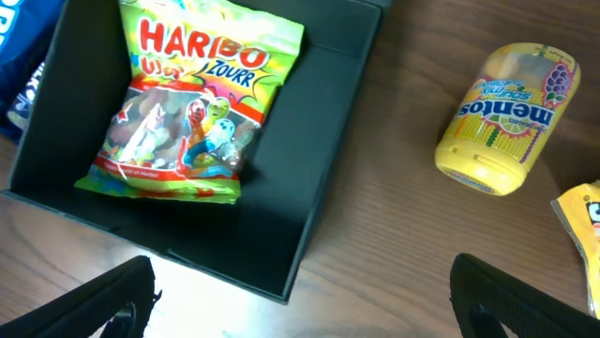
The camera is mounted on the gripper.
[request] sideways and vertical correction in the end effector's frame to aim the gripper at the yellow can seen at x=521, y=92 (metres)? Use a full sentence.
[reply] The alignment correction needed for the yellow can seen at x=521, y=92 in the gripper's own frame is 0.137 metres right and 0.036 metres up.
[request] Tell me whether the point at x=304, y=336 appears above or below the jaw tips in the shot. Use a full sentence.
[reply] The point at x=304, y=336 appears below the jaw tips in the shot.
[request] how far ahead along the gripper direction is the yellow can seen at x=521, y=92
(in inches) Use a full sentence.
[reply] The approach-axis offset between the TCP and the yellow can seen at x=521, y=92 is 4.6 inches.
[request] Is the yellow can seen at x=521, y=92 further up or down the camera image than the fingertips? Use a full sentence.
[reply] The yellow can seen at x=521, y=92 is further up in the camera image.
